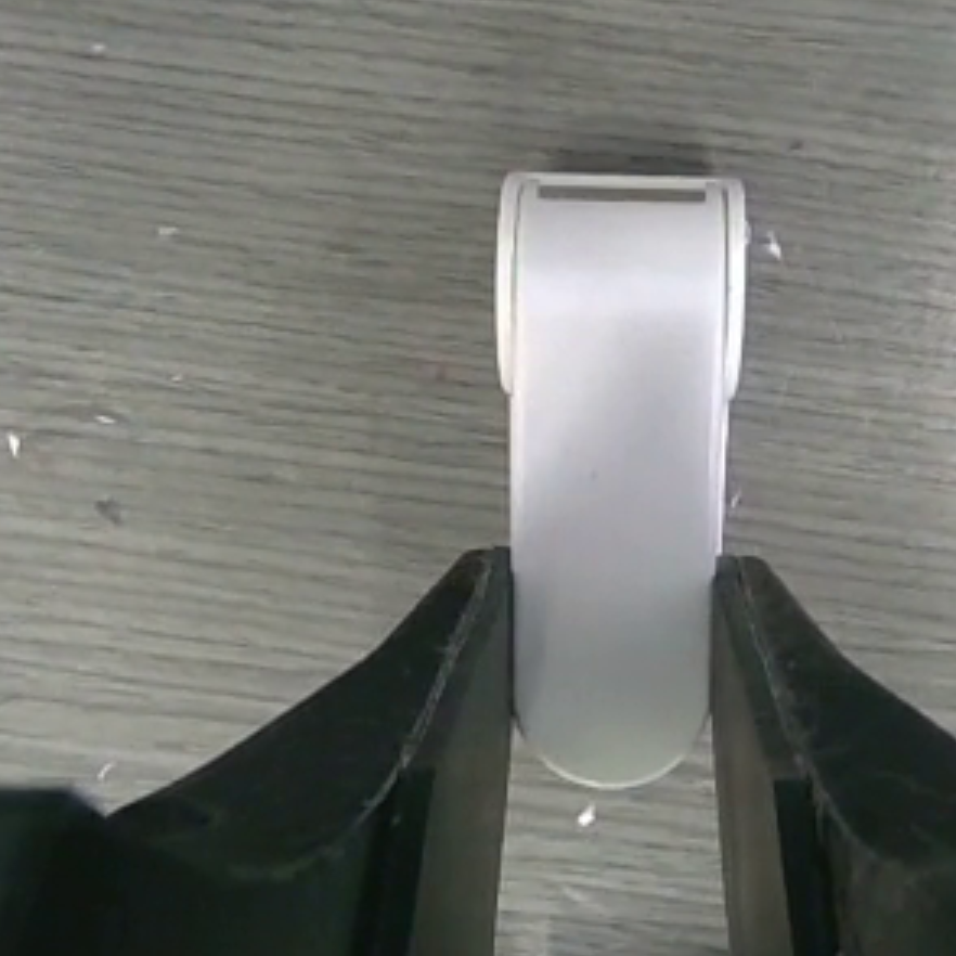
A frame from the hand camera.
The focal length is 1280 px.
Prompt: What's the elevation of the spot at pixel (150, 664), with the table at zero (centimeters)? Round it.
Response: Its height is 0 cm.

